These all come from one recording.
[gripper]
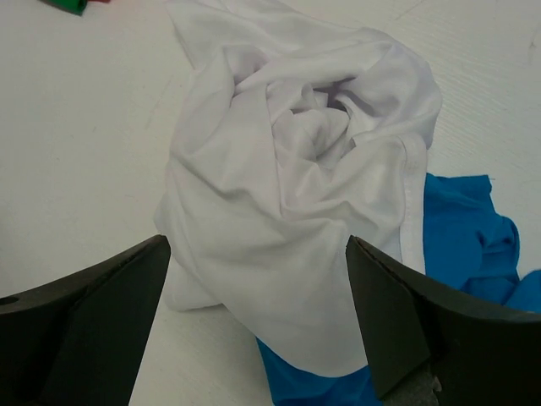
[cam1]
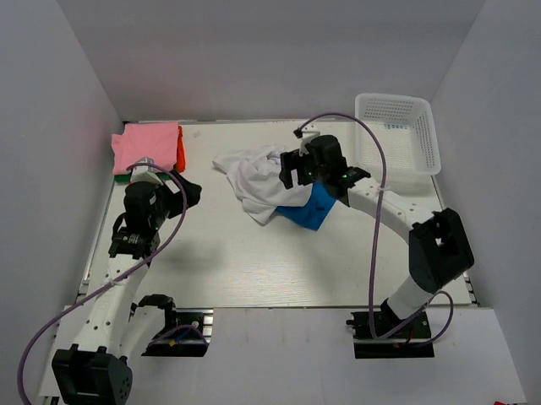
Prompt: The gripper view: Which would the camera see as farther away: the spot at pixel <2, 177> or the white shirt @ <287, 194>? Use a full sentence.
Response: Ranking the spot at pixel <2, 177> and the white shirt @ <287, 194> by depth, the farther comes out as the spot at pixel <2, 177>.

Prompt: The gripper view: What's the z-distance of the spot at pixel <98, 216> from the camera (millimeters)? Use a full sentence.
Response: Looking through the camera, the spot at pixel <98, 216> is about 340 mm away.

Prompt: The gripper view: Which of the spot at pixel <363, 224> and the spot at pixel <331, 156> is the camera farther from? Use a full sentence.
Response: Between the spot at pixel <363, 224> and the spot at pixel <331, 156>, the more distant from the lens is the spot at pixel <331, 156>.

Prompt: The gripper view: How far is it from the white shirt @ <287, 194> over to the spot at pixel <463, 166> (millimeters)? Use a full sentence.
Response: Going straight from the white shirt @ <287, 194> to the spot at pixel <463, 166> covers 181 mm.

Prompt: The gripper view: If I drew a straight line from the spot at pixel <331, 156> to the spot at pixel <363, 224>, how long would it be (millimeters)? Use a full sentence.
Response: The spot at pixel <331, 156> and the spot at pixel <363, 224> are 75 mm apart.

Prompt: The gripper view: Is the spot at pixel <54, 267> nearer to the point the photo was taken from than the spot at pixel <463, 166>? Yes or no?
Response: no

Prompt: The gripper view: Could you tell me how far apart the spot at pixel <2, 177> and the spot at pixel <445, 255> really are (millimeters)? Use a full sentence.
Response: The direct distance between the spot at pixel <2, 177> and the spot at pixel <445, 255> works out to 451 mm.

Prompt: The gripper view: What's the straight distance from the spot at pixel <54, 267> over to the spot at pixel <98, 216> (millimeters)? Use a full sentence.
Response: Measured point to point, the spot at pixel <54, 267> and the spot at pixel <98, 216> are 72 mm apart.

